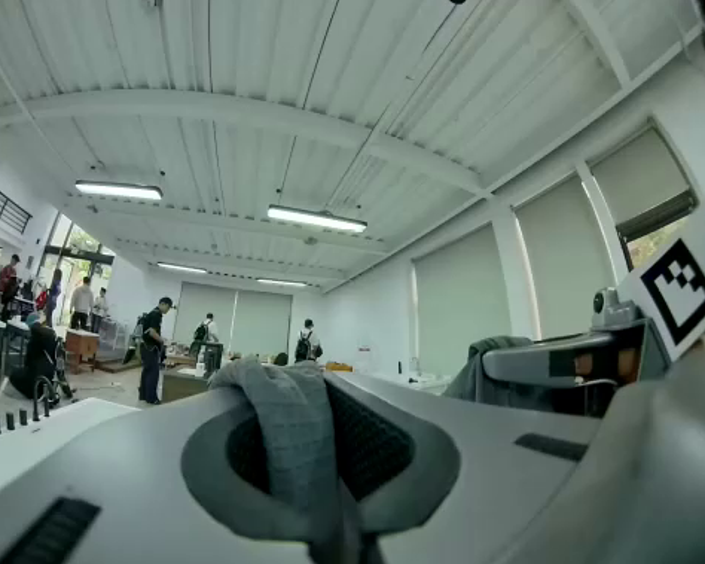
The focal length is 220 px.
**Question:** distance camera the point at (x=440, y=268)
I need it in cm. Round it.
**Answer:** About 319 cm from the camera.

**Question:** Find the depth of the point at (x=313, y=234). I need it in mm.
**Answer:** It's 3313 mm away.

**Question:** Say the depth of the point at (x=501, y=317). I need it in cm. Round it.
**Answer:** It's about 232 cm away.

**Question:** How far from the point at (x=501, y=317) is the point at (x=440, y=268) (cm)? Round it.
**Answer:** I'd say 111 cm.

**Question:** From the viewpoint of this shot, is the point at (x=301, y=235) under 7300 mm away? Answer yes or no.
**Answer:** Yes.

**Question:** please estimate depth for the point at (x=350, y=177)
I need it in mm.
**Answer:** Looks like 2245 mm.

